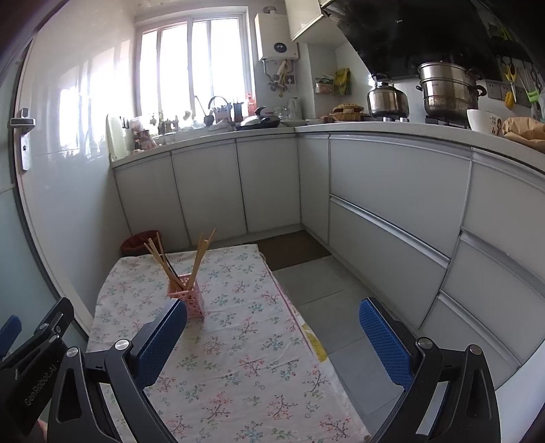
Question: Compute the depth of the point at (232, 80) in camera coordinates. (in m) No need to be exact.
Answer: 1.43 m

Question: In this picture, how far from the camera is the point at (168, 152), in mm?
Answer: 1035 mm

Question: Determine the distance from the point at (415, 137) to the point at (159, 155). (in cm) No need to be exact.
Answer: 123 cm

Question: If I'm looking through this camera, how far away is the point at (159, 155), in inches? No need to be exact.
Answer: 40 in

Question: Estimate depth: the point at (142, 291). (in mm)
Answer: 593 mm

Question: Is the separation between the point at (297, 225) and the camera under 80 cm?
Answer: No

